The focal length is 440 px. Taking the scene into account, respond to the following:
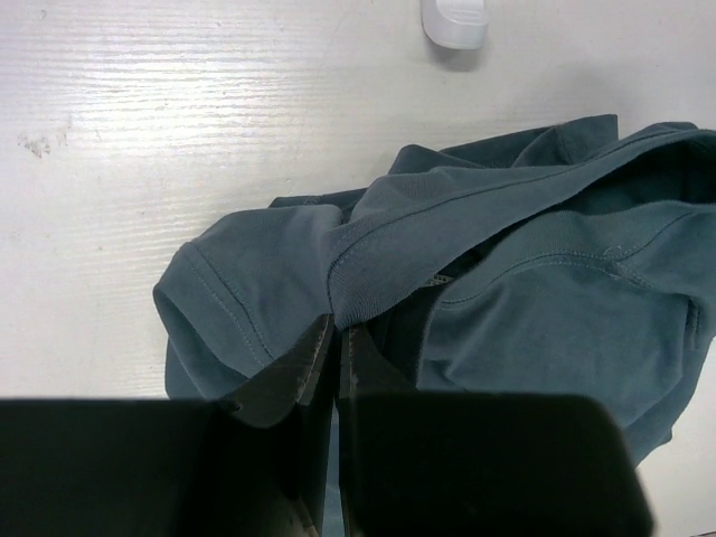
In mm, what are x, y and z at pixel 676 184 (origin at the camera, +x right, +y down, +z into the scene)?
(149, -42, 199)

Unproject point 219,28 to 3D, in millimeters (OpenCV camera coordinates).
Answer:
(-73, -134, 236)

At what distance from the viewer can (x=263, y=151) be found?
0.25 meters

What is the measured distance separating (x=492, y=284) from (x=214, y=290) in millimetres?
128

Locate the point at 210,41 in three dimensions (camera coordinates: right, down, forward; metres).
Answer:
(-0.078, -0.127, 0.236)

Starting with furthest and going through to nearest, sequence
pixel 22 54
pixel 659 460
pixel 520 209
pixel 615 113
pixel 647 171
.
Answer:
pixel 659 460 > pixel 615 113 > pixel 22 54 > pixel 647 171 > pixel 520 209

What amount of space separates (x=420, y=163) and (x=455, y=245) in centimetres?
9.8

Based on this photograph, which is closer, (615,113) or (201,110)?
(201,110)

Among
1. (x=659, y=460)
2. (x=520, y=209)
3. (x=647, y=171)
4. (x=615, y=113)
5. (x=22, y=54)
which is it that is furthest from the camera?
(x=659, y=460)

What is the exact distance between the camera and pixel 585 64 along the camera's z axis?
27.1 cm

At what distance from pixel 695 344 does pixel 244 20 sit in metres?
0.29

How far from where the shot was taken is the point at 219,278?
19.9 centimetres

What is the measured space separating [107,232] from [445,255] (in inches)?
7.65

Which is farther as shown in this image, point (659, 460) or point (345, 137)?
point (659, 460)

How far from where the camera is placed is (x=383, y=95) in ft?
0.84

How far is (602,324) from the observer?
21.6cm

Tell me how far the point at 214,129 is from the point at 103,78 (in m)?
0.06

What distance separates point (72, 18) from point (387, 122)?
0.574ft

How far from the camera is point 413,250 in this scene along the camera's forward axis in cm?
14.6

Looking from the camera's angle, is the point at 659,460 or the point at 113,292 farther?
the point at 659,460

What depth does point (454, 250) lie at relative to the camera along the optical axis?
0.500 ft

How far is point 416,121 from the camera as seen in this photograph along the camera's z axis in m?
0.26

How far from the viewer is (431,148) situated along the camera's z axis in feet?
0.87
